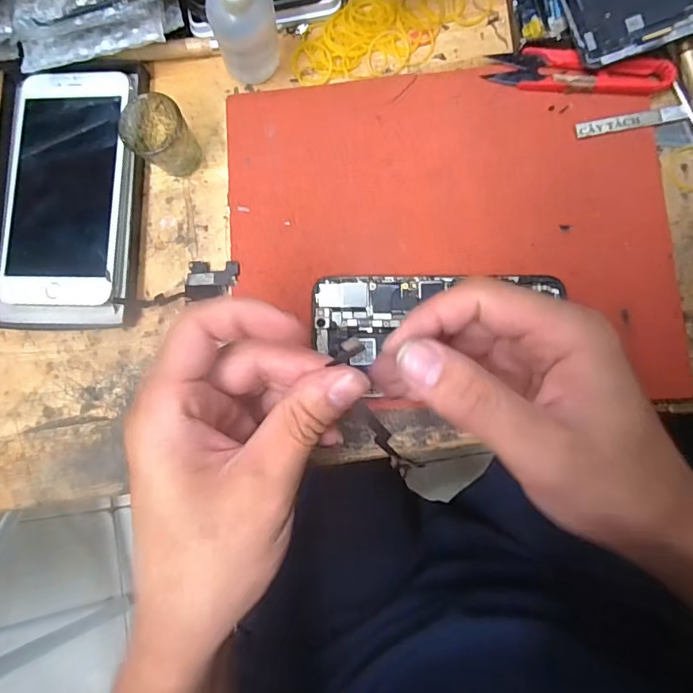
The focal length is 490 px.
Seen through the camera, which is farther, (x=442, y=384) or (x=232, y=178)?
(x=232, y=178)

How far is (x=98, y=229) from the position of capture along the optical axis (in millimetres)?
285

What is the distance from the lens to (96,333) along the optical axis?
0.986 ft

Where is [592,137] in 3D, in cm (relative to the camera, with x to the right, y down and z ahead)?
(14.3, -12.4, 28.5)

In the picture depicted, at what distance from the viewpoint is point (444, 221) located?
0.291 m

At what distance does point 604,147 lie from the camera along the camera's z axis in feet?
0.935

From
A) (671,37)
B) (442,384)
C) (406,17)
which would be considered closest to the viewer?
(442,384)

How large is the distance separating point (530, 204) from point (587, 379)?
0.443 feet

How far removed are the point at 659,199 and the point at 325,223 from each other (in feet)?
0.631

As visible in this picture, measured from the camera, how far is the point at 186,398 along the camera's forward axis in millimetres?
183

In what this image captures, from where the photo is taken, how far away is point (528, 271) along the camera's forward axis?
287 millimetres

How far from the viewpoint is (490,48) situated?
29.4 cm

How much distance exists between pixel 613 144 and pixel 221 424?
269 mm

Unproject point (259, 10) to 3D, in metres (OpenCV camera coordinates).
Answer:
(-0.047, -0.182, 0.240)

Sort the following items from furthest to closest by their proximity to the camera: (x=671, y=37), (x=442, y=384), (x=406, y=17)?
(x=406, y=17) → (x=671, y=37) → (x=442, y=384)

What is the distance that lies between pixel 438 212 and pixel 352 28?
0.436ft

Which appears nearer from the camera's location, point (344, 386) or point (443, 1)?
point (344, 386)

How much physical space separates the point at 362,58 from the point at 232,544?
28.4cm

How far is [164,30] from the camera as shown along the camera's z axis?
26.9 centimetres

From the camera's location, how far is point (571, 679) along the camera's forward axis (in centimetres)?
31.7

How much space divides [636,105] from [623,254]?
0.293 ft

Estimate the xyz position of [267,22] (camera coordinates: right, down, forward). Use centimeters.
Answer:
(-4.4, -18.1, 24.9)

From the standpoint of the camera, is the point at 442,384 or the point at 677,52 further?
the point at 677,52
